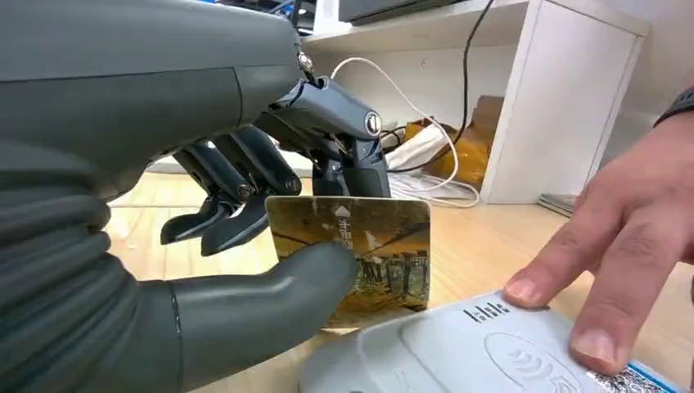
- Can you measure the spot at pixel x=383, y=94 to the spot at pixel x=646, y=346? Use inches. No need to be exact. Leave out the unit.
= 29
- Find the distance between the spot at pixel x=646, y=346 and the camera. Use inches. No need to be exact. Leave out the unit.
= 8
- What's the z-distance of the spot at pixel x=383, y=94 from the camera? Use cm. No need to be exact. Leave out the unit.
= 84
